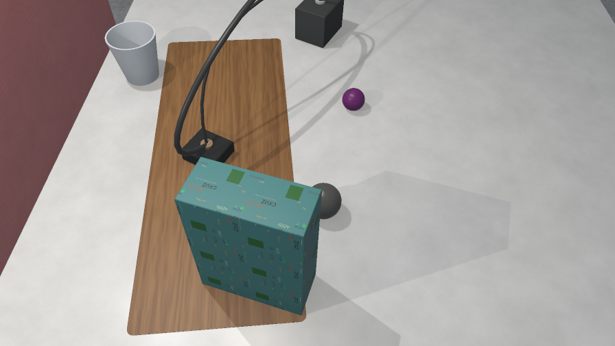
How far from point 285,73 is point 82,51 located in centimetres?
71.9

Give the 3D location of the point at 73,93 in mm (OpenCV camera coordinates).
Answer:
(-644, -218, 1322)

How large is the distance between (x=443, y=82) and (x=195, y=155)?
20.39 inches

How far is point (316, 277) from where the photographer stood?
2.289ft

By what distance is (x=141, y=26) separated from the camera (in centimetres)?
92.4

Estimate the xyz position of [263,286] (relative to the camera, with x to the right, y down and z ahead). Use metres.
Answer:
(-0.057, 0.148, 0.625)

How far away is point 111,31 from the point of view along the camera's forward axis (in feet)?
2.965

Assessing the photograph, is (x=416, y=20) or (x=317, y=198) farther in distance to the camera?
(x=416, y=20)

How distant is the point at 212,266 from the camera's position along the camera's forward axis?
0.627m

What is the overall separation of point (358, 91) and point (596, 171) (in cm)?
43.7

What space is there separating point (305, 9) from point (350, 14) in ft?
0.548

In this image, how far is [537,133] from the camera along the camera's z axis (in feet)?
2.916

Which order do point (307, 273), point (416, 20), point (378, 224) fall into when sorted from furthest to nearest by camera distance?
point (416, 20) > point (378, 224) > point (307, 273)

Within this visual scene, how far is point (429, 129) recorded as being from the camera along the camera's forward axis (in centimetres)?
89.0

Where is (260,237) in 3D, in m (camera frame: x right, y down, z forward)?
(-0.052, 0.071, 0.527)

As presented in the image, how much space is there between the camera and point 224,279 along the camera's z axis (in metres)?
0.650

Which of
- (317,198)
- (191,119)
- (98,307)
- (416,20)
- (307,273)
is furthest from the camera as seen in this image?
(416,20)

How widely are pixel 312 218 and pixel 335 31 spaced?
64.7 cm

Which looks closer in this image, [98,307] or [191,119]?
[98,307]

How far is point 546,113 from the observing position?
36.33 inches

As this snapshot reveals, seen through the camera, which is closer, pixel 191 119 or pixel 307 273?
pixel 307 273

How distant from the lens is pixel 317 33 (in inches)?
39.83

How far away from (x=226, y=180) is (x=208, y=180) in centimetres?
2.0
